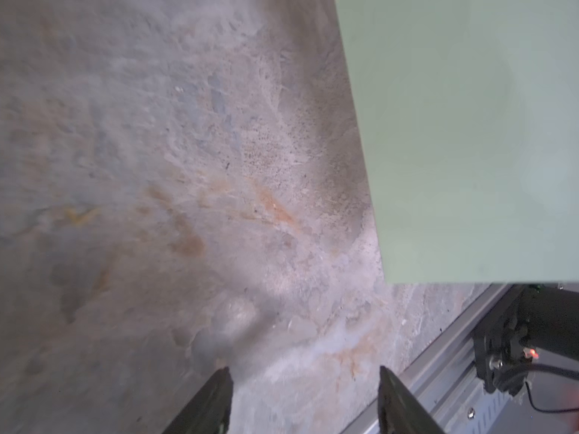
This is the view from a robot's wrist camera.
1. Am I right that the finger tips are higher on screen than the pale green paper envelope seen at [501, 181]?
No.
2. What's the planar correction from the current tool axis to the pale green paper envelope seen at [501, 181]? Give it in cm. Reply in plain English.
Aligning the claw with the pale green paper envelope seen at [501, 181] in the end effector's frame takes 6.4 centimetres right and 6.5 centimetres up.
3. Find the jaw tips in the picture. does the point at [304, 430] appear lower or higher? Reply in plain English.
In the picture, the point at [304, 430] appears lower than the jaw tips.
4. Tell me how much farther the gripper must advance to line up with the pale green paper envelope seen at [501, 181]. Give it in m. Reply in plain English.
Measured along the approach axis, the fingertips are short of the pale green paper envelope seen at [501, 181] by 0.019 metres.
